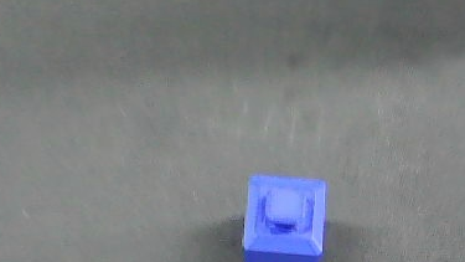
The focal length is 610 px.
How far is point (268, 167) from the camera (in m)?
0.450
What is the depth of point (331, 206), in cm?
44.0
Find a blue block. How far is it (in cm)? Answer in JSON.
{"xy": [287, 207], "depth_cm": 34.5}
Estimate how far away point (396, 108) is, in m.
0.474
